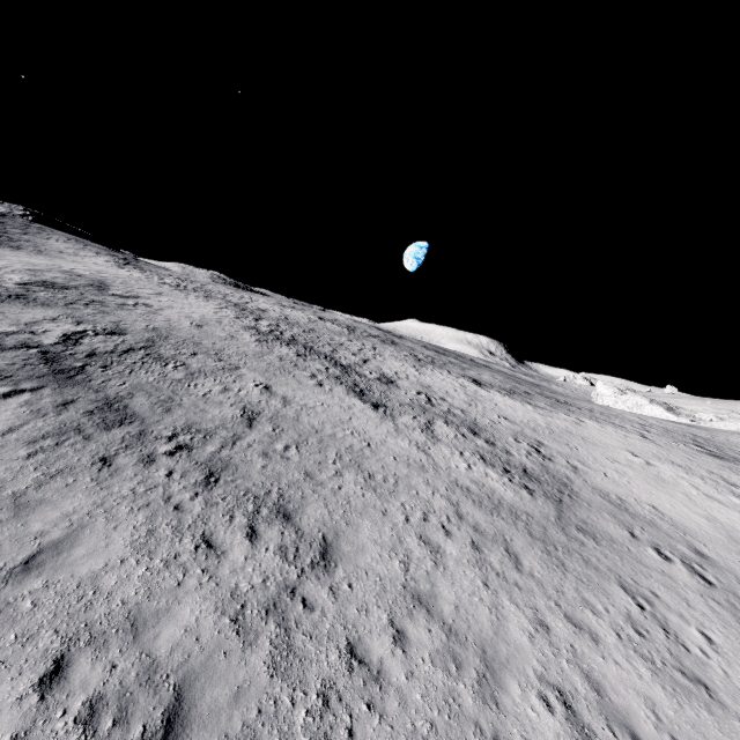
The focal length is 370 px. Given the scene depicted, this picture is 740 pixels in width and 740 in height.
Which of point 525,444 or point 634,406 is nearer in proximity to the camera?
point 525,444

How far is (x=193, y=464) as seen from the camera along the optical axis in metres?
11.2

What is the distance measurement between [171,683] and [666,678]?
33.9 ft

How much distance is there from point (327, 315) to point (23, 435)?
68.9 m

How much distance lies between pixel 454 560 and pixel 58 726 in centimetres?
849

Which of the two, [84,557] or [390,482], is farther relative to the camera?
[390,482]

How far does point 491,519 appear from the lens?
41.8 ft

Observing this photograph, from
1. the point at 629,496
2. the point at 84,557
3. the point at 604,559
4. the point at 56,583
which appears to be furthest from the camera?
the point at 629,496

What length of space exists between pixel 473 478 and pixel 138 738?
41.9 ft

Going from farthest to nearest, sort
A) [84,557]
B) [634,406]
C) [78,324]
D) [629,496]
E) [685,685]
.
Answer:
[634,406], [78,324], [629,496], [685,685], [84,557]

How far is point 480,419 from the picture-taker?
24203 mm

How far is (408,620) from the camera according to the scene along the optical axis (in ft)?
26.6

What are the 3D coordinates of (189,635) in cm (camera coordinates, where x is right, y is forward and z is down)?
(-323, 660, 473)

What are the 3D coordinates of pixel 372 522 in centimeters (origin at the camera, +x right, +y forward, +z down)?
(9, 1098, 451)

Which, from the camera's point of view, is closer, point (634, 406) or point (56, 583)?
point (56, 583)

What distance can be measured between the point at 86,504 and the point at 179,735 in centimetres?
556

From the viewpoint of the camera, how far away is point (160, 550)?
8055mm

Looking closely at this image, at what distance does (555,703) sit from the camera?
23.6 ft

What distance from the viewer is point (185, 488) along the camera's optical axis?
10117mm

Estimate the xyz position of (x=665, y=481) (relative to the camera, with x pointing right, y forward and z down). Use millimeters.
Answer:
(16118, 20188, 6088)

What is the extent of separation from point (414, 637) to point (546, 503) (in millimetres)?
9367

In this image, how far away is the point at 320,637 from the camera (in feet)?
23.7

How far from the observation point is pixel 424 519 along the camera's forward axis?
11.8 metres
